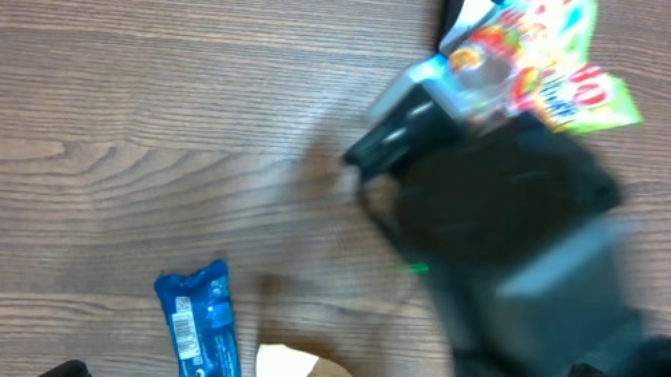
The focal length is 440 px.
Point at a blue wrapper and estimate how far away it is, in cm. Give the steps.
Pixel: (193, 294)
Edge pixels: (179, 373), (239, 365)
Apparent size = √((239 - 179)² + (373 - 365)²) = 61 px
Real size ≈ 4.7 cm
Distance = focal length · real size / apparent size = 440 · 4.7 / 61 = 33.9 cm
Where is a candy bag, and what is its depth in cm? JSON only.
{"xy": [521, 54], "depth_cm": 34.2}
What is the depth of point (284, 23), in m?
0.365
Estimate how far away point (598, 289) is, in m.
0.118
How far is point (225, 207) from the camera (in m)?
0.368
